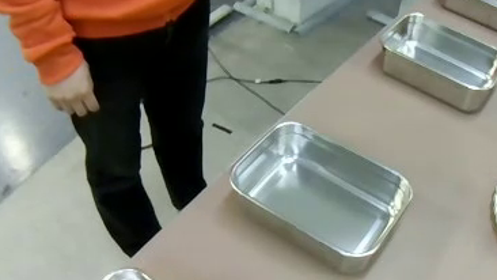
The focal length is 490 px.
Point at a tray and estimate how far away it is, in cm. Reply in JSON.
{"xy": [327, 197], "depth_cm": 58.2}
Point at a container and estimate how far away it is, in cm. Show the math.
Pixel: (448, 53)
Opposite edges: (383, 34), (494, 86)
Span in pixels = √((494 − 383)² + (86 − 34)²) = 123 px
Actual span ≈ 19.5 cm
Distance from the camera = focal length × actual span / span in pixels = 490 × 19.5 / 123 = 77.7 cm
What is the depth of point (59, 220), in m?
1.541
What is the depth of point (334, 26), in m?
2.317
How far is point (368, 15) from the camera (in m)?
2.396
